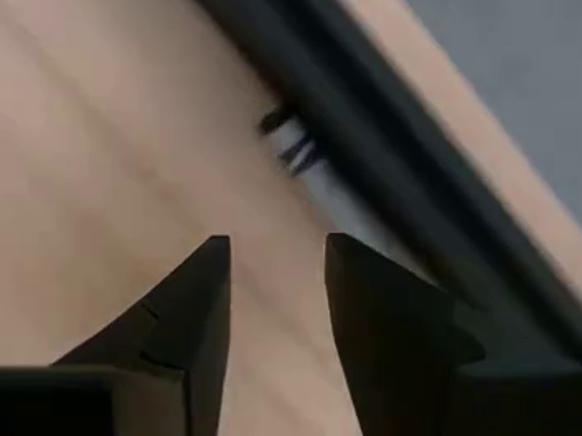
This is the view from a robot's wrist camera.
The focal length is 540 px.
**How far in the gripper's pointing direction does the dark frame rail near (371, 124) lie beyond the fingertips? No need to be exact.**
about 2 centimetres

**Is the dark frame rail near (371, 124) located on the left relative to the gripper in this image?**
no

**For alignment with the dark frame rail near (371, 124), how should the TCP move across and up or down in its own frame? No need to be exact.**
right: 2 centimetres and up: 2 centimetres

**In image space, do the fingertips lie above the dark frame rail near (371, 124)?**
no

